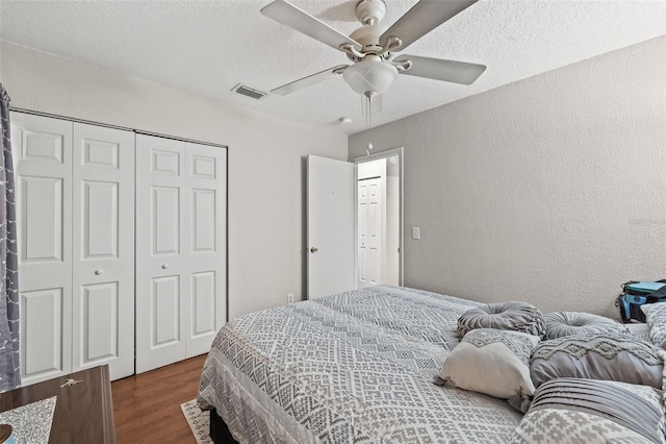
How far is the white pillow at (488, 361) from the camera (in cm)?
100.1
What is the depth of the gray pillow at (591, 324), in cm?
131.8
